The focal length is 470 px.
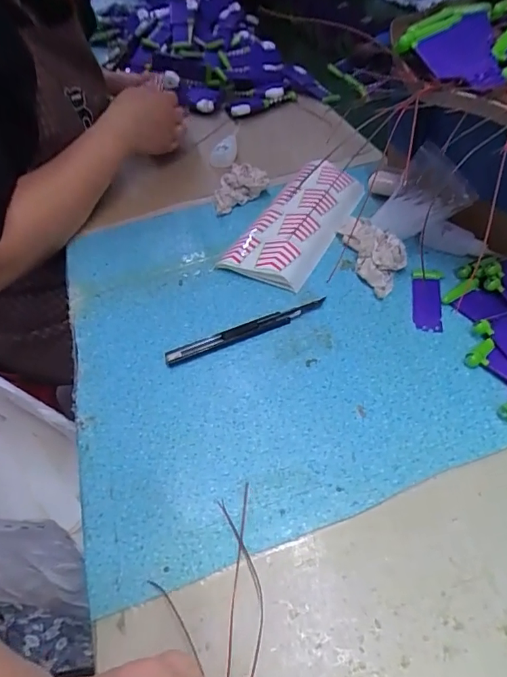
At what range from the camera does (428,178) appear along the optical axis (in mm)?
483

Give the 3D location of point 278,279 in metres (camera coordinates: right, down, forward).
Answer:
(0.026, -0.060, 0.481)

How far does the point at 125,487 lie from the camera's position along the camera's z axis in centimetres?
35.6

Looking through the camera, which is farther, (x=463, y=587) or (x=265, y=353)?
(x=265, y=353)

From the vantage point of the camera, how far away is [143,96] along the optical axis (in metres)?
0.61

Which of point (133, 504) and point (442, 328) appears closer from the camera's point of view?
point (133, 504)

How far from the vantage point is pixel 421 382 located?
1.305 ft

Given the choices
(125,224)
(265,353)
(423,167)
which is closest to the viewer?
(265,353)

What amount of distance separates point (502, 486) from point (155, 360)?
0.30 metres

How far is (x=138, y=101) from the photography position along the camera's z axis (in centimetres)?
59.6

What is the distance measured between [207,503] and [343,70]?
2.789 feet

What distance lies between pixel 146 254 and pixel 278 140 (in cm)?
36.7

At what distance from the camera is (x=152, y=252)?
0.55 meters

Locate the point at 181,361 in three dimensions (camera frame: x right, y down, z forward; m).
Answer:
(-0.066, 0.021, 0.433)

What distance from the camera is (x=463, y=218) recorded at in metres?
0.48

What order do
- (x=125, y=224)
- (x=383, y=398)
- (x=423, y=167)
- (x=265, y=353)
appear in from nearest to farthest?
1. (x=383, y=398)
2. (x=265, y=353)
3. (x=423, y=167)
4. (x=125, y=224)

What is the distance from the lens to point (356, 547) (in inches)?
12.43

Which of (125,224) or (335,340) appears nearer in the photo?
(335,340)

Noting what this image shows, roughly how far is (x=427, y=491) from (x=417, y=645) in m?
0.10

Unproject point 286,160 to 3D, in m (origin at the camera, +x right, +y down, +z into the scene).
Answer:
(0.057, -0.308, 0.819)

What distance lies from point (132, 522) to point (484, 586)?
9.24 inches

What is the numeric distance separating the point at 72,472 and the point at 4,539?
5.72 inches

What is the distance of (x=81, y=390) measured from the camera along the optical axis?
42.4cm
